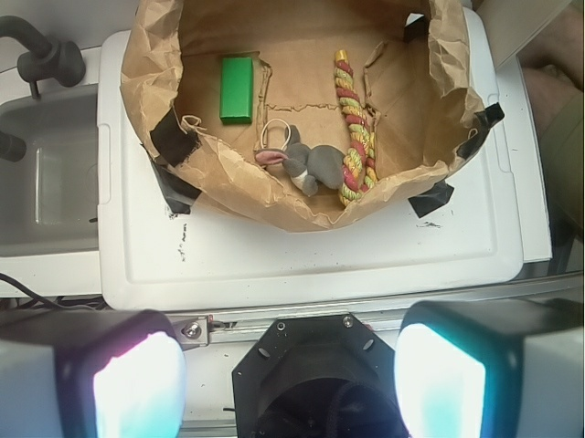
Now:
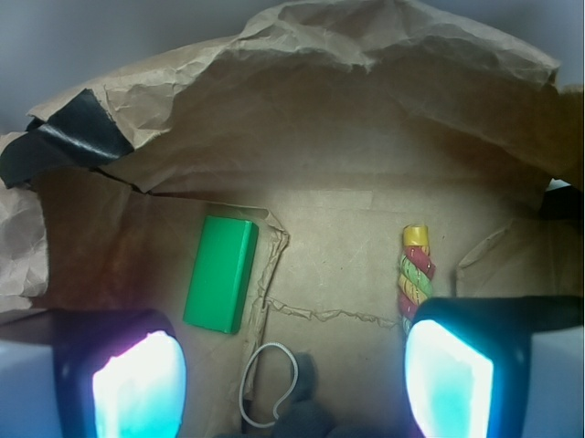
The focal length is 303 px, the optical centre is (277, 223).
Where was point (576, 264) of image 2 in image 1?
[423, 59]
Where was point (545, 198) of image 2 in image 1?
[405, 31]
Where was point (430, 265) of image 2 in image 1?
[350, 69]
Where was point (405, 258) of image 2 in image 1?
[337, 68]
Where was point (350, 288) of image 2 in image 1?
[310, 91]
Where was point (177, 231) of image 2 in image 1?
[202, 76]
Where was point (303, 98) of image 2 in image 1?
out of view
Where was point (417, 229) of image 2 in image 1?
[341, 51]
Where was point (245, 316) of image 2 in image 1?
[254, 114]
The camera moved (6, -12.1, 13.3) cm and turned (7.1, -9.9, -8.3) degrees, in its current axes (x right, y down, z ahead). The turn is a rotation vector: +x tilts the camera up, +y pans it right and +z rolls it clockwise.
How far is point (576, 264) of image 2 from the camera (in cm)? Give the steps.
In image 1: (423, 59)
Lens distortion: too large to triangulate
Estimated depth ≈ 13.5 cm
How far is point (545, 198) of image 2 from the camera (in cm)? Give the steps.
In image 1: (405, 31)
Lens distortion: too large to triangulate
Estimated depth ≈ 14.9 cm
